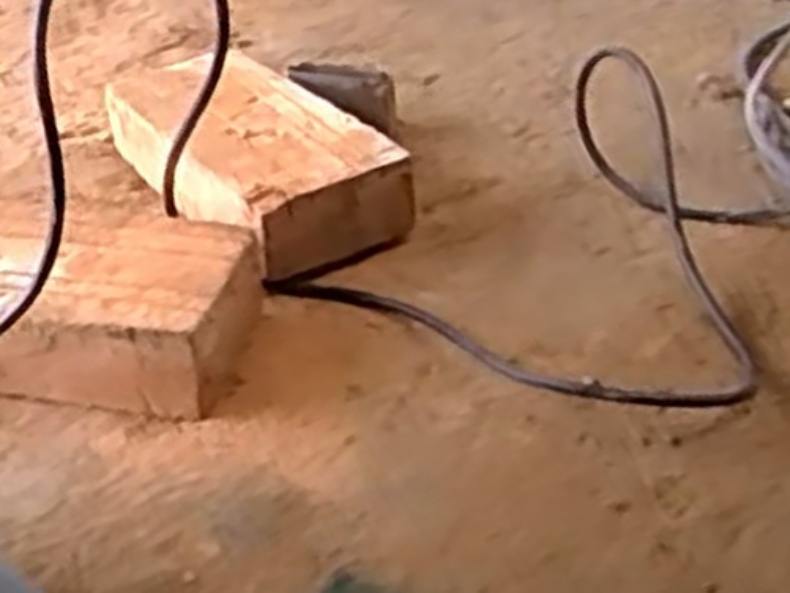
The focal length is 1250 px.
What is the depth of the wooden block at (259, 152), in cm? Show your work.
Opposite edges: (142, 69), (380, 247)
Actual size ≈ 20.0 cm
Size in pixels = √((380 − 142)² + (247 − 69)²) = 297 px
Distance from the camera = focal length × actual size / size in pixels = 1250 × 20.0 / 297 = 84.2 cm
